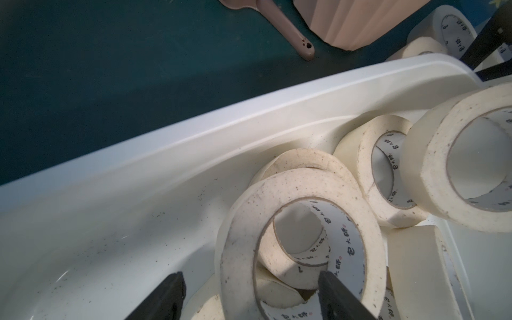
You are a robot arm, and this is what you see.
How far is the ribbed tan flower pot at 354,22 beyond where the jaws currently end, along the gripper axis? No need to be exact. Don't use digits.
seven inches
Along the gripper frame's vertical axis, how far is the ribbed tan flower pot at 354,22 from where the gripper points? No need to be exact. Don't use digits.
five inches up
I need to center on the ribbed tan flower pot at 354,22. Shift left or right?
right
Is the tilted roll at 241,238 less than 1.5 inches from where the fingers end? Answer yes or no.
yes
